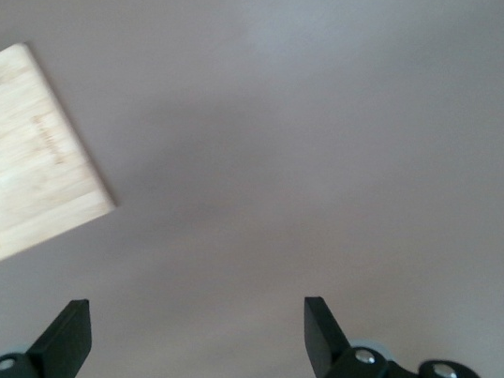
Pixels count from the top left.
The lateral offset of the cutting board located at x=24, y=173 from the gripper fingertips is 25.2 centimeters left.
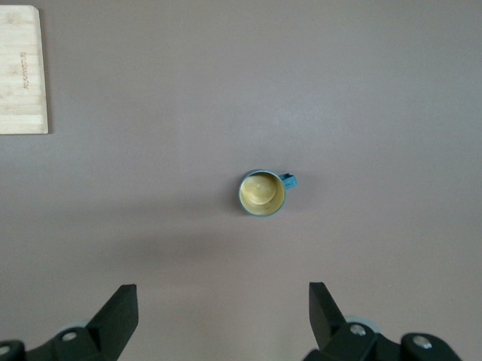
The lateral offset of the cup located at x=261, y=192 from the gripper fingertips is 5.3 centimeters right.
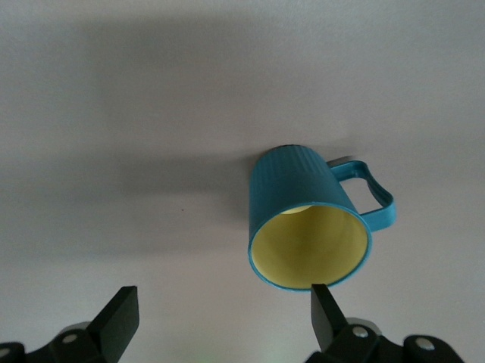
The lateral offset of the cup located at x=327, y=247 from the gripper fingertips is 7.8 centimeters right.
